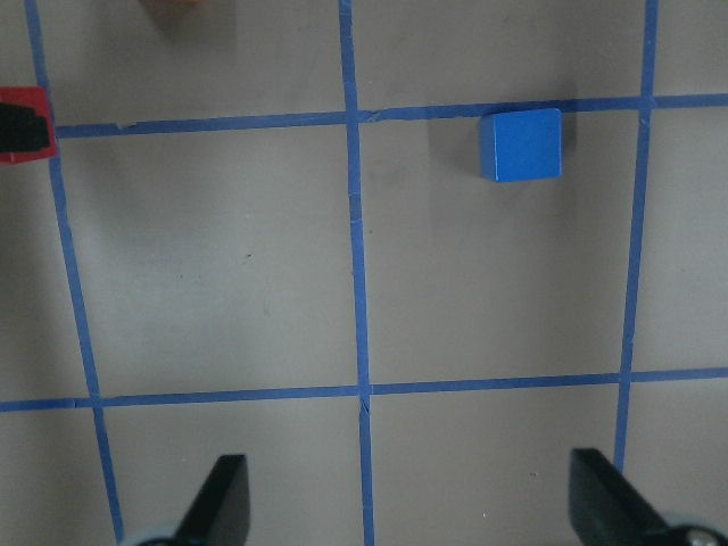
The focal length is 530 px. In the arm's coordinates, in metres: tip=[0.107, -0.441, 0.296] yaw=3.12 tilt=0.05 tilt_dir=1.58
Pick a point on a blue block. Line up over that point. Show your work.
Blue block: pixel (519, 141)
Going straight down, the gripper lands at: (380, 281)
Offset right in the image ≈ 0.103 m
Offset up in the image ≈ 0.111 m
Image right, in the arm's axes = (cos(yaw), sin(yaw)) = (cos(3.12), sin(3.12)) = (-1.000, 0.022)
Image up, in the arm's axes = (-sin(yaw), cos(yaw)) = (-0.022, -1.000)
Move = offset right · image right + offset up · image up = 0.103 · (-1.000, 0.022) + 0.111 · (-0.022, -1.000) = (-0.105, -0.109) m
New position = tip + move = (0.107, -0.441) + (-0.105, -0.109) = (0.002, -0.550) m
Length of the move = √((-0.105)² + (-0.109)²) = 0.151 m
Lined up before the move (within 0.02 m)? 0.151 ≥ 0.02, so no
